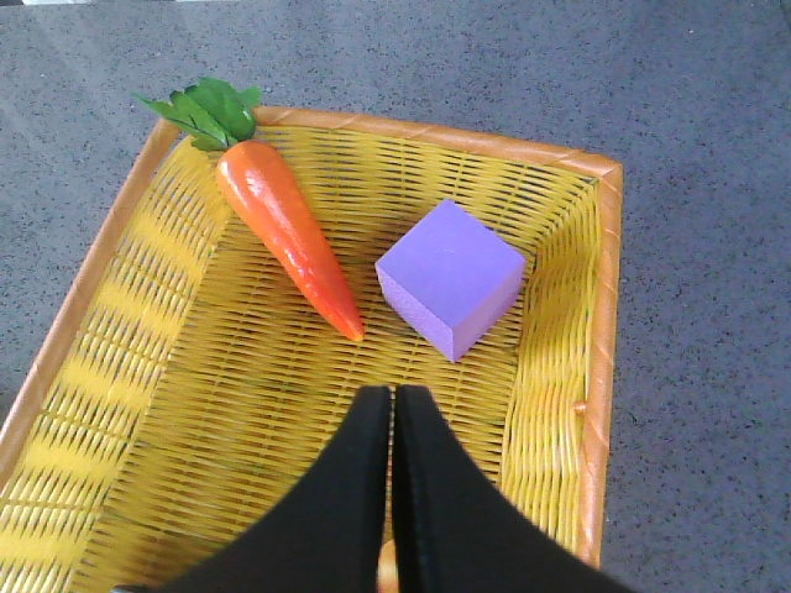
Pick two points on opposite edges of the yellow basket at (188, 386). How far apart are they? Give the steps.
Actual size ≈ 29.6 cm
Edge pixels: (41, 350), (613, 350)
Size in the image = 613 − 41 = 572 px
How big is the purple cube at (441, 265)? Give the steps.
Actual size ≈ 7.6 cm
Edge pixels: (408, 232), (496, 320)
Size in the image = √((496 − 408)² + (320 − 232)²) = 124 px
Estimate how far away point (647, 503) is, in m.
0.347
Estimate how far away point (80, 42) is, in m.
0.519
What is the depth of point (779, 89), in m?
0.463
